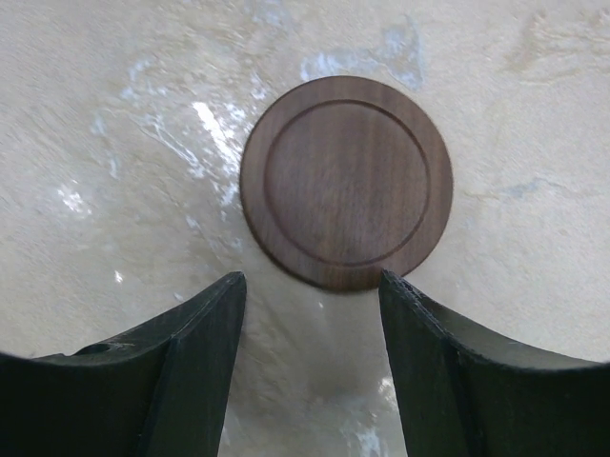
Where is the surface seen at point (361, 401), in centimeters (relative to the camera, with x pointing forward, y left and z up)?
(15.6, -2.1, -7.0)

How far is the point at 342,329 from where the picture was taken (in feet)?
0.51

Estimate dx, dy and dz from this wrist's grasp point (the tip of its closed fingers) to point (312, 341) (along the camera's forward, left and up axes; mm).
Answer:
(5, -1, -26)

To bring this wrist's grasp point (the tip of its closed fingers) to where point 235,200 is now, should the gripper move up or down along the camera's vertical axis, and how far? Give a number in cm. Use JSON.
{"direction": "up", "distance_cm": 3.2}

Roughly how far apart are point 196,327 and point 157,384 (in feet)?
0.07

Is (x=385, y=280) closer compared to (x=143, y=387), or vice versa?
(x=143, y=387)

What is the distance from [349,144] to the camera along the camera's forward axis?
6.19 inches

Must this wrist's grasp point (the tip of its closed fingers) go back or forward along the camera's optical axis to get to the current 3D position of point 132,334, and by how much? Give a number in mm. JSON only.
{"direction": "back", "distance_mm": 65}

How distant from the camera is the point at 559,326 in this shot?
6.61 inches

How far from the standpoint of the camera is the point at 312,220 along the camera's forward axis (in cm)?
15.4

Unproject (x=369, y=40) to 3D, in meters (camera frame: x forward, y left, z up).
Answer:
(0.165, -0.025, 0.086)

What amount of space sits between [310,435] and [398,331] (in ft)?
0.23

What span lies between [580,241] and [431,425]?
5.41 inches

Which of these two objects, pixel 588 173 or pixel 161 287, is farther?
pixel 588 173

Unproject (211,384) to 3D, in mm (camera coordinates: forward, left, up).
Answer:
(103, 28, -41)

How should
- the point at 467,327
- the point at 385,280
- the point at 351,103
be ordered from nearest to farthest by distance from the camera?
the point at 467,327, the point at 385,280, the point at 351,103

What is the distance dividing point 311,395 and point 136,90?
0.474 feet

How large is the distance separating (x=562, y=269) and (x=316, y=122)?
130 millimetres

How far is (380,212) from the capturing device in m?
0.16

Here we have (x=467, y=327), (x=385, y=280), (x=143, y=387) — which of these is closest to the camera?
(x=143, y=387)

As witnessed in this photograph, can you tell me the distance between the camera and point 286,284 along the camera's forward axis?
155 mm

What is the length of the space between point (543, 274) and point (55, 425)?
184 mm

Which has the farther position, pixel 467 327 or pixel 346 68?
pixel 346 68

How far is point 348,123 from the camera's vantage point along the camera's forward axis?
0.16 m

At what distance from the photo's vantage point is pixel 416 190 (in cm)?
16.0

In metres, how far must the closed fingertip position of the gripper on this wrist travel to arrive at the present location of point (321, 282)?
0.008

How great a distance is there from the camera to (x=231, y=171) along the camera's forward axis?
0.509 ft
